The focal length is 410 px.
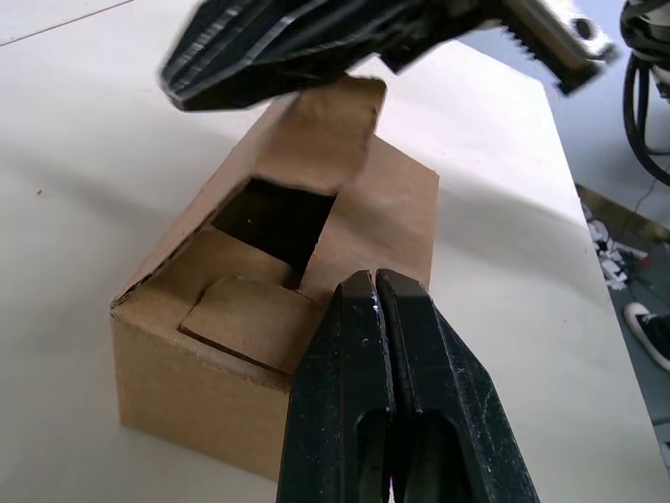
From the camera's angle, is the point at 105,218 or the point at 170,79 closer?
the point at 170,79

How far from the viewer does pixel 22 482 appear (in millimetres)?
99

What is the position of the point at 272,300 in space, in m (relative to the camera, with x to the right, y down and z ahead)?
(-0.014, 0.012, 0.094)

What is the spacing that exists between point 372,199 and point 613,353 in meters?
0.172

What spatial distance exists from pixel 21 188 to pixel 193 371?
0.439 ft

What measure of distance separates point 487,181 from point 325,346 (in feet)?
0.836

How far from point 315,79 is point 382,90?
2.4 cm

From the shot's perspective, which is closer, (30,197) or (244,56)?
(244,56)

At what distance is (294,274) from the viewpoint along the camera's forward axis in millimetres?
107

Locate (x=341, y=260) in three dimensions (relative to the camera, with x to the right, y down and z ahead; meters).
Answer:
(0.002, 0.003, 0.109)

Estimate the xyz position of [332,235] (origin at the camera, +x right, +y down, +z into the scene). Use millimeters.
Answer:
(-1, -4, 114)

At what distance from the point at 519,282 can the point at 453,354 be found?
17.9 centimetres

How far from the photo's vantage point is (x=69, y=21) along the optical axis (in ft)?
0.842

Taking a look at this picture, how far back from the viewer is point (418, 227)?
0.131 meters

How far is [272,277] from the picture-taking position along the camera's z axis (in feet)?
0.337

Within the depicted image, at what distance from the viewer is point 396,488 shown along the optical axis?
63mm

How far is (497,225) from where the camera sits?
0.254m

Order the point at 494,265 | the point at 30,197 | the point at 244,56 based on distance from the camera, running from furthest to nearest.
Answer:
the point at 494,265 > the point at 30,197 > the point at 244,56

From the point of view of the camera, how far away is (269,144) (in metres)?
0.092

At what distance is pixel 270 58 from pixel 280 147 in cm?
2.0

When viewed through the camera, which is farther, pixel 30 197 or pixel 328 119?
pixel 30 197

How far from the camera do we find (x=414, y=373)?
61 millimetres

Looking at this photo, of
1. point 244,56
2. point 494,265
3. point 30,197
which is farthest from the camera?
point 494,265
